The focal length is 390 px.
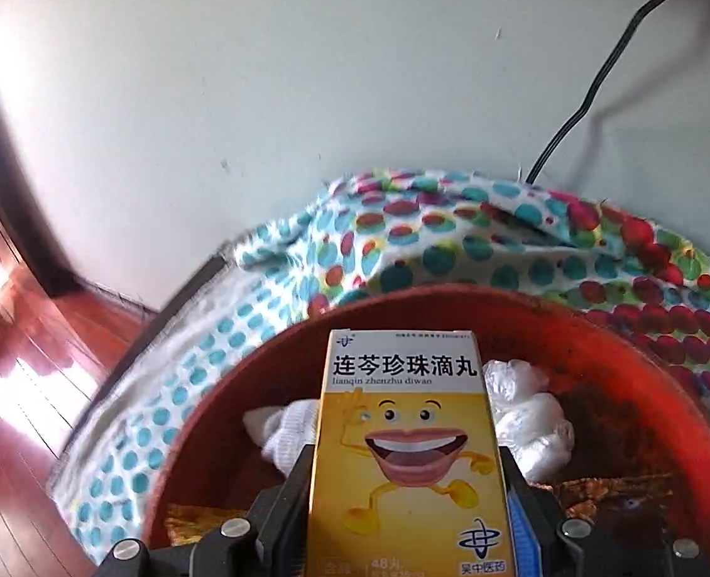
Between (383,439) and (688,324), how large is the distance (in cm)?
30.8

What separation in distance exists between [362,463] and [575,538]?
54mm

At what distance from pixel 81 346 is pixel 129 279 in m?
0.435

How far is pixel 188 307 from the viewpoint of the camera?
1.749 feet

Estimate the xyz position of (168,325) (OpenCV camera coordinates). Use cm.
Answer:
(-27.3, 4.5, 51.4)

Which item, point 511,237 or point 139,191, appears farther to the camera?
point 139,191

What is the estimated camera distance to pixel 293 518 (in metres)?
0.074

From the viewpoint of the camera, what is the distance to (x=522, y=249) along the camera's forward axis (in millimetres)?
288

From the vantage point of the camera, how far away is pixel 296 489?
0.274 feet

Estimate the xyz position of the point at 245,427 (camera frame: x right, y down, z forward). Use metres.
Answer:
(-0.061, 0.074, 0.196)

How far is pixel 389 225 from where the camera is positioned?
31.1 centimetres

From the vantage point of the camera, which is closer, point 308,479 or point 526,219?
point 308,479

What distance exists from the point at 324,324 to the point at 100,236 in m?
1.070

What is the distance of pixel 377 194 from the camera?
0.359 metres

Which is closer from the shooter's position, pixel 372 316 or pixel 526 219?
pixel 372 316

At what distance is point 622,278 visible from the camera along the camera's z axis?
0.281 meters

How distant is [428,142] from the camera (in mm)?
381
